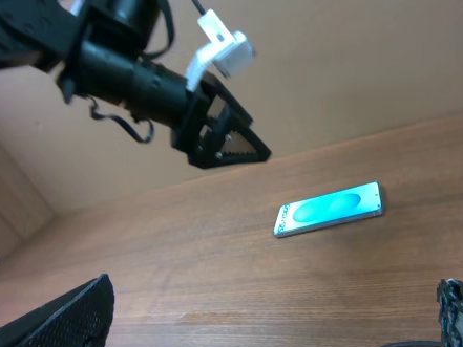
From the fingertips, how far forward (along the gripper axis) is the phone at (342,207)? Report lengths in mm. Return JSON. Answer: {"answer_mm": 309}
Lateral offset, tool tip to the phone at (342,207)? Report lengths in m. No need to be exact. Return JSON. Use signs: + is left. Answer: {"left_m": -0.08}
